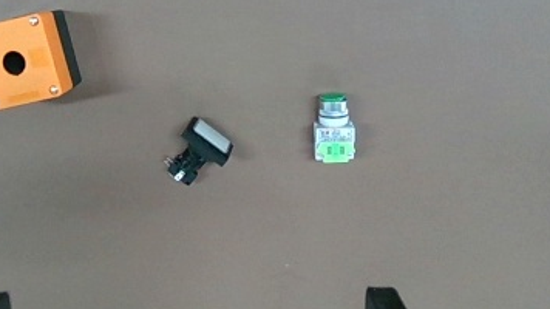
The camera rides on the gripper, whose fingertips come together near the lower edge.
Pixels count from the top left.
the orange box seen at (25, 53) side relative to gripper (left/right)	left
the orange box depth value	0.531 m
